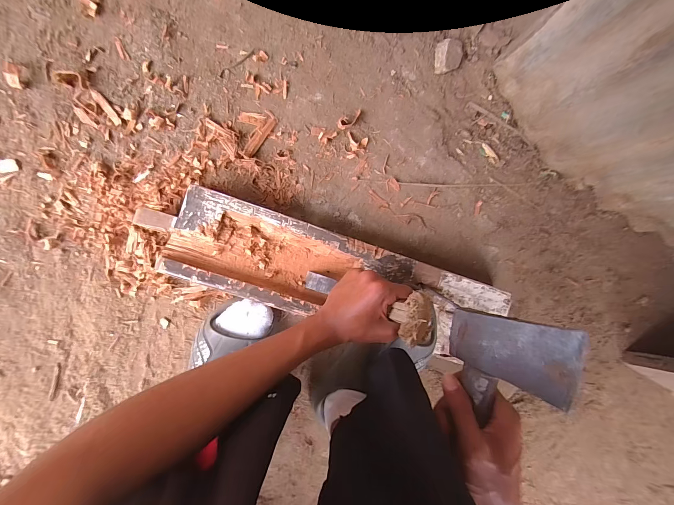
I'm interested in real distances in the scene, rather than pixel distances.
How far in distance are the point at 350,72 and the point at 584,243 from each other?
54.1 cm

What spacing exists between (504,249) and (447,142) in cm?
22.2

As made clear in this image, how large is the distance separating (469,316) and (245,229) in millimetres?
326

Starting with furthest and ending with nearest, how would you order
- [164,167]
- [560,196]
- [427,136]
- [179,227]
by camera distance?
[560,196] → [427,136] → [164,167] → [179,227]

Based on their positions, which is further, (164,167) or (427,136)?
(427,136)

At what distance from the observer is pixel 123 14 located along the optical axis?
0.439 m

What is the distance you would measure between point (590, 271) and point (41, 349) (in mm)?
953

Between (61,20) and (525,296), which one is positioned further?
(525,296)

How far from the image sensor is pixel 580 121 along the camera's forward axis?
0.463 m

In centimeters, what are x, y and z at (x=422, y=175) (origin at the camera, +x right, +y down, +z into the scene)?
(14.8, -13.4, 52.7)

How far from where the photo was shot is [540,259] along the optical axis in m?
0.577

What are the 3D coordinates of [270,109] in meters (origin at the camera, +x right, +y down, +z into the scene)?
(-0.106, -0.229, 0.486)

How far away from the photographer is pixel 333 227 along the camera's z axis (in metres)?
0.517

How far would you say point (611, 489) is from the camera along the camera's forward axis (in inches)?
23.96

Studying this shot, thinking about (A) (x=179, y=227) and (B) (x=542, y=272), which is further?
(B) (x=542, y=272)

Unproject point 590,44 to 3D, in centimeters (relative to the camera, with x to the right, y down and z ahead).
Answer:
(32.8, -26.9, 39.3)

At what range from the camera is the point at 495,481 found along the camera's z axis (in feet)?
0.874

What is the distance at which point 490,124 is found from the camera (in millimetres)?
559

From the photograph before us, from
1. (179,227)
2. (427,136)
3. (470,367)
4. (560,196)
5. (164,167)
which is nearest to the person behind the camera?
(470,367)

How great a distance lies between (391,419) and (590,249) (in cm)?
52.7

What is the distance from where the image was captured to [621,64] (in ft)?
1.231

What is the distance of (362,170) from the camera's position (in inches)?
20.08

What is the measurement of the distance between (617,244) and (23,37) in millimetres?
1027
